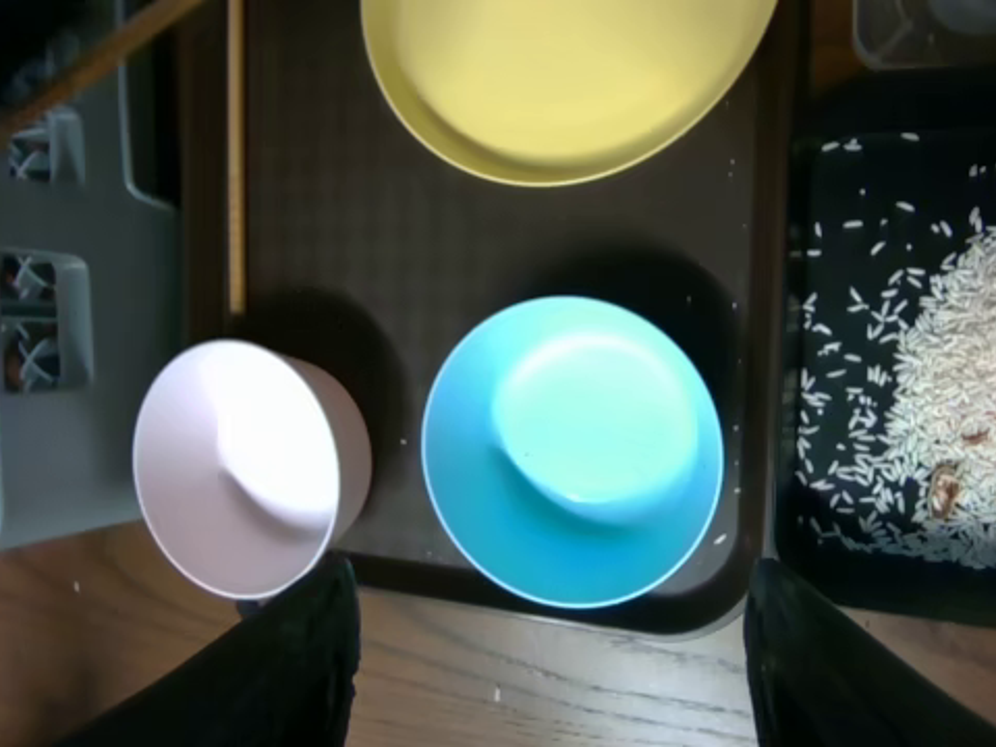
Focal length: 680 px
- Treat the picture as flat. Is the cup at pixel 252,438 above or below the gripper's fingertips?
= above
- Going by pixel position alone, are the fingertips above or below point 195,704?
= above
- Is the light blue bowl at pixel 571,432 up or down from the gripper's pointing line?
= down
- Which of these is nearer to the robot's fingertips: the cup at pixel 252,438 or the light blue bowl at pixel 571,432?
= light blue bowl
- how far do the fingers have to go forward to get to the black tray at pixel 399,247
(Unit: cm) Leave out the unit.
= 25.1
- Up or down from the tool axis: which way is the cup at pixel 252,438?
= down
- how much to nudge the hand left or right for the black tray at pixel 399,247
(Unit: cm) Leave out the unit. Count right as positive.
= -7.2
